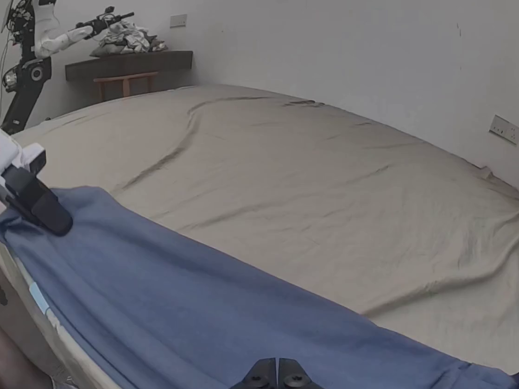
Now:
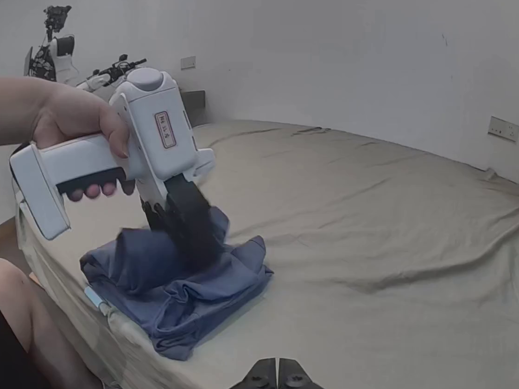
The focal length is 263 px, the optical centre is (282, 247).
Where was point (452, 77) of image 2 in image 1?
[461, 69]
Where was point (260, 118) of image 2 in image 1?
[249, 85]
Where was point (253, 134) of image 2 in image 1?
[241, 100]
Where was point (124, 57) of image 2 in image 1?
[110, 9]
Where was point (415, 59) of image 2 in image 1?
[425, 45]
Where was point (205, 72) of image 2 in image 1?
[196, 32]
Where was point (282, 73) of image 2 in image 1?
[280, 40]
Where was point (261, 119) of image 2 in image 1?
[250, 86]
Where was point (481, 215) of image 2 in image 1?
[486, 217]
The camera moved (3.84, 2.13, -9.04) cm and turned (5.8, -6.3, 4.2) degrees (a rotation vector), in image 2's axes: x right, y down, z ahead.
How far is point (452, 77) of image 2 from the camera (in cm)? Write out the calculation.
Match in image 1: (461, 69)
Lens distortion: too large to triangulate
Depth by eye ≈ 97.2 cm
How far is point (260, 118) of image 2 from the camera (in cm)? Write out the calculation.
Match in image 1: (249, 85)
Lens distortion: too large to triangulate
Depth by eye ≈ 165.6 cm
